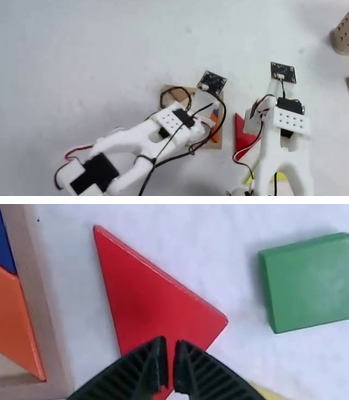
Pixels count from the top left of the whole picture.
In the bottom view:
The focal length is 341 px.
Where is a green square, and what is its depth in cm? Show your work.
Pixel: (309, 280)
Opposite edges: (302, 240), (319, 325)
Size in the image = √((319 − 302)² + (325 − 240)²) = 87 px
True size ≈ 3.6 cm
Distance = focal length × true size ÷ size in the image = 341 × 3.6 ÷ 87 = 14.1 cm
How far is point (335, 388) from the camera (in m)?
0.163
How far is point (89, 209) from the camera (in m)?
0.143
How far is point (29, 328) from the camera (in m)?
0.148
